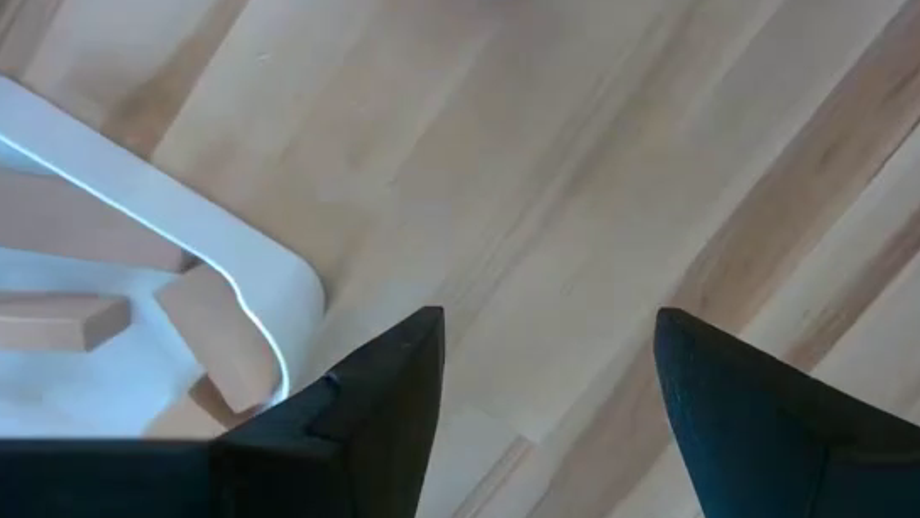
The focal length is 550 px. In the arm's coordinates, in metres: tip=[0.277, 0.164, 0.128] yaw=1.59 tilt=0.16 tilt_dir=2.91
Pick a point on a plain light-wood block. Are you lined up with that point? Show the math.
Plain light-wood block: pixel (16, 320)
Where the gripper would land: (519, 224)
Gap right in the picture ≈ -0.203 m
Gap up in the picture ≈ -0.031 m
Picture right, in the arm's axes = (cos(yaw), sin(yaw)) = (cos(1.59), sin(1.59)) = (-0.019, 1.000)
Picture up, in the arm's axes = (-sin(yaw), cos(yaw)) = (-1.000, -0.019)
Move = gap right × picture right + gap up × picture up = -0.203 × (-0.019, 1.000) + (-0.031) × (-1.000, -0.019) = (0.035, -0.202) m
Goal = tip + move = (0.277, 0.164) + (0.035, -0.202) = (0.312, -0.038) m
Length of the move = √(0.035² + (-0.202)²) = 0.205 m
Lined up (within 0.02 m)? 0.205 ≥ 0.02, so no
